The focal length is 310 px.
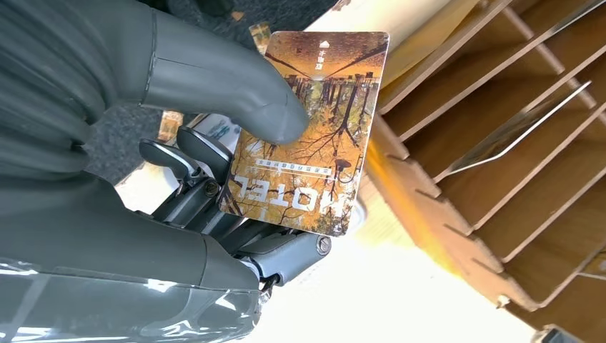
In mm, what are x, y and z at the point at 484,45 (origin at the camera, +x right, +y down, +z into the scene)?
(119, -85, 198)

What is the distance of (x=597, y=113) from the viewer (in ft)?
0.552

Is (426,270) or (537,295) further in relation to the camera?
(426,270)

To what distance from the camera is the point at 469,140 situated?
17.1cm

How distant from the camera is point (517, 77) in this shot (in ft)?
0.637

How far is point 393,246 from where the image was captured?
0.282 meters

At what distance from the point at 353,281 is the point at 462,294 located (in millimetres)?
136

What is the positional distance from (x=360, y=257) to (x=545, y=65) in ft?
0.618

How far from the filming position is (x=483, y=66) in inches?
6.95

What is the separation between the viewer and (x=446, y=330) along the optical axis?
1.056 ft

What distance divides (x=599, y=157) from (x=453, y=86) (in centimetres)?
9.0

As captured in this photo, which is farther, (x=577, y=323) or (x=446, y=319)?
(x=446, y=319)

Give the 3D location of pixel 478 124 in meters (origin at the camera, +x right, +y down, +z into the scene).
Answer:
(0.103, -0.030, 0.178)

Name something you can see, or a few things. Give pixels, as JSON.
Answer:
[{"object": "wooden card organizer", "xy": [500, 143]}]

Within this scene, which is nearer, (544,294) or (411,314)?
(544,294)

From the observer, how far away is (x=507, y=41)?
0.184 meters

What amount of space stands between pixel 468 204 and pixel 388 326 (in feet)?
0.584

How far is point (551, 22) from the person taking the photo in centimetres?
17.5
